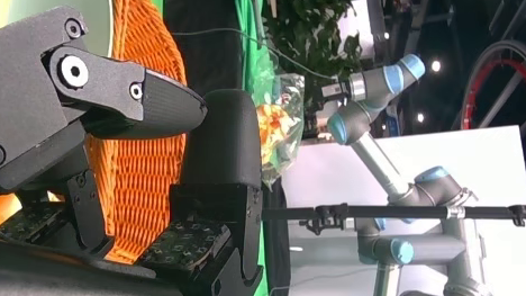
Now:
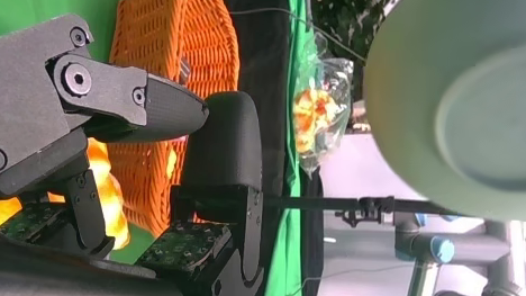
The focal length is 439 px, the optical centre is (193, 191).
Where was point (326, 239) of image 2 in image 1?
[292, 248]
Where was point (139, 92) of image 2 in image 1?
moved
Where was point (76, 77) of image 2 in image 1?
moved
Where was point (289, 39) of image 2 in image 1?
[241, 58]
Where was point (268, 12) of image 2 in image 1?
[219, 32]
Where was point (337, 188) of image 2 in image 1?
[301, 198]
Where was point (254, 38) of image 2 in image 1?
[208, 58]
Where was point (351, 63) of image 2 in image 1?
[302, 78]
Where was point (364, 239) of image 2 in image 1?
[329, 246]
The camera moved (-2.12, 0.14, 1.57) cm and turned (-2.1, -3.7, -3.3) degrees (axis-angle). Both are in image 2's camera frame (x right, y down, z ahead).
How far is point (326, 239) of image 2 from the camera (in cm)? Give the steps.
Same point in image 1: (292, 248)
Lens distortion: small
With the camera's turn undone = (292, 248) rotated by (2.1, 3.7, 3.3) degrees = (319, 239)
Parallax in x = 319 − 326 = -7 px, too small to triangulate
Depth by eye ≈ 159.4 cm
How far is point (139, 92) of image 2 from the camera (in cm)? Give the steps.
Same point in image 1: it moved, so can't triangulate
Depth by eye ≈ 12.4 cm
